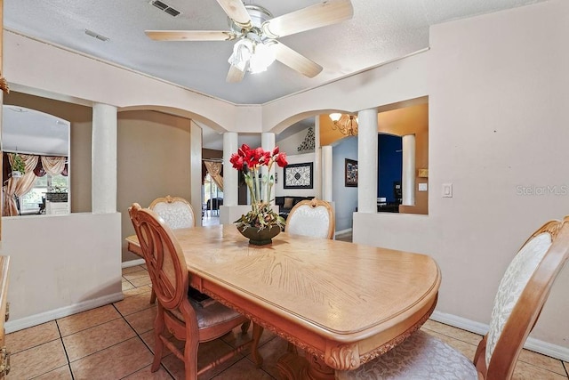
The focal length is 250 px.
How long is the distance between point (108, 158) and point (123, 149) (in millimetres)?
1298

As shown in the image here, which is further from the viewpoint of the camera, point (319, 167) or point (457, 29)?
point (319, 167)

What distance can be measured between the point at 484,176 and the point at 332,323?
80.1 inches

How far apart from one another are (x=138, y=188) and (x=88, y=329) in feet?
7.29

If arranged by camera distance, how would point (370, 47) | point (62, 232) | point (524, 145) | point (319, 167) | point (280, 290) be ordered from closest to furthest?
1. point (280, 290)
2. point (524, 145)
3. point (62, 232)
4. point (370, 47)
5. point (319, 167)

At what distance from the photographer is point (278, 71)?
3322mm

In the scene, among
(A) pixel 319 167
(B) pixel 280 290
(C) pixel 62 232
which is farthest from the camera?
(A) pixel 319 167

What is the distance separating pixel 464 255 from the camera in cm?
210

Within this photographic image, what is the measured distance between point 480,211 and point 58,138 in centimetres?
972

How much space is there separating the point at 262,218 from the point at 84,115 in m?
3.27

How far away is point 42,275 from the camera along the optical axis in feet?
7.04

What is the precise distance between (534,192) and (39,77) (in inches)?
158

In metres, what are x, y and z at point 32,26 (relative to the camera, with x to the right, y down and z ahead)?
(-2.38, -1.54, 2.36)

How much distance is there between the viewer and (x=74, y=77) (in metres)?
2.27

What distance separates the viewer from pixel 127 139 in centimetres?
368

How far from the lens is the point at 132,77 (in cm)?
265

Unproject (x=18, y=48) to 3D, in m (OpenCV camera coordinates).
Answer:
(-2.13, -1.13, 2.00)

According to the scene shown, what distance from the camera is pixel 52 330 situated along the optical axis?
201 centimetres

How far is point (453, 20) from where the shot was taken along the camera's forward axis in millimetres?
2158

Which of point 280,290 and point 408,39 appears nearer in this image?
point 280,290

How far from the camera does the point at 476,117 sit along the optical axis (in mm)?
2049

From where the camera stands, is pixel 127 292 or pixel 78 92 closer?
pixel 78 92

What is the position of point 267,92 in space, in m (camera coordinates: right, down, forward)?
(-0.28, -1.57, 4.07)
